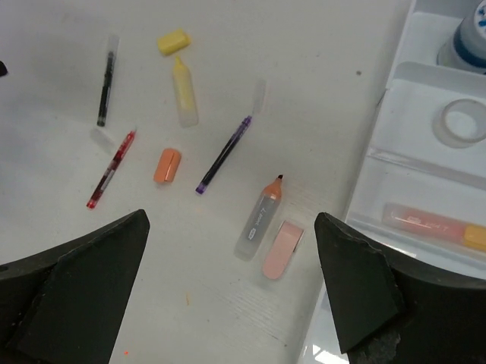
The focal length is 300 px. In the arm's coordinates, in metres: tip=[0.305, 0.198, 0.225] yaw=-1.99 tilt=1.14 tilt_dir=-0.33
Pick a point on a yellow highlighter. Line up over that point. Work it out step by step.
Yellow highlighter: at (183, 85)
Where the gripper would land: (271, 243)
Offset right in the picture ≈ -0.110 m
Offset up in the picture ≈ 0.202 m
Picture right, in the arm's axes = (cos(yaw), sin(yaw)) = (cos(-1.99), sin(-1.99)) = (-0.407, -0.913)
Picture up, in the arm's axes = (-sin(yaw), cos(yaw)) = (0.913, -0.407)
Move = offset right · picture right + offset up · picture up = -0.110 · (-0.407, -0.913) + 0.202 · (0.913, -0.407) = (0.229, 0.018) m
Target = tip + move = (0.305, 0.198) + (0.229, 0.018) = (0.534, 0.216) m
Distance to move = √(0.229² + 0.018²) = 0.230 m
Already lined up (within 0.02 m)? 0.230 ≥ 0.02, so no
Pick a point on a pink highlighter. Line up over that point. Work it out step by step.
Pink highlighter: at (418, 221)
Where the gripper would land: (271, 243)
Offset right in the picture ≈ 0.154 m
Offset up in the picture ≈ 0.020 m
Picture right, in the arm's axes = (cos(yaw), sin(yaw)) = (cos(-1.99), sin(-1.99)) = (-0.407, -0.913)
Picture up, in the arm's axes = (-sin(yaw), cos(yaw)) = (0.913, -0.407)
Move = offset right · picture right + offset up · picture up = 0.154 · (-0.407, -0.913) + 0.020 · (0.913, -0.407) = (-0.044, -0.149) m
Target = tip + move = (0.305, 0.198) + (-0.044, -0.149) = (0.261, 0.049) m
Distance to move = √((-0.044)² + (-0.149)²) = 0.155 m
Already lined up (within 0.02 m)? 0.155 ≥ 0.02, so no
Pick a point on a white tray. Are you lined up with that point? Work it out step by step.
White tray: at (408, 170)
Where the gripper would land: (271, 243)
Offset right in the picture ≈ 0.155 m
Offset up in the picture ≈ 0.078 m
Picture right, in the arm's axes = (cos(yaw), sin(yaw)) = (cos(-1.99), sin(-1.99)) = (-0.407, -0.913)
Picture up, in the arm's axes = (-sin(yaw), cos(yaw)) = (0.913, -0.407)
Move = offset right · picture right + offset up · picture up = 0.155 · (-0.407, -0.913) + 0.078 · (0.913, -0.407) = (0.008, -0.173) m
Target = tip + move = (0.305, 0.198) + (0.008, -0.173) = (0.313, 0.025) m
Distance to move = √(0.008² + (-0.173)²) = 0.173 m
Lined up (within 0.02 m)? 0.173 ≥ 0.02, so no
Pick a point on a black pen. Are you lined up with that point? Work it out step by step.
Black pen: at (114, 41)
Where the gripper would land: (271, 243)
Offset right in the picture ≈ -0.226 m
Offset up in the picture ≈ 0.294 m
Picture right, in the arm's axes = (cos(yaw), sin(yaw)) = (cos(-1.99), sin(-1.99)) = (-0.407, -0.913)
Picture up, in the arm's axes = (-sin(yaw), cos(yaw)) = (0.913, -0.407)
Move = offset right · picture right + offset up · picture up = -0.226 · (-0.407, -0.913) + 0.294 · (0.913, -0.407) = (0.360, 0.087) m
Target = tip + move = (0.305, 0.198) + (0.360, 0.087) = (0.665, 0.285) m
Distance to move = √(0.360² + 0.087²) = 0.370 m
Lined up (within 0.02 m)? 0.370 ≥ 0.02, so no
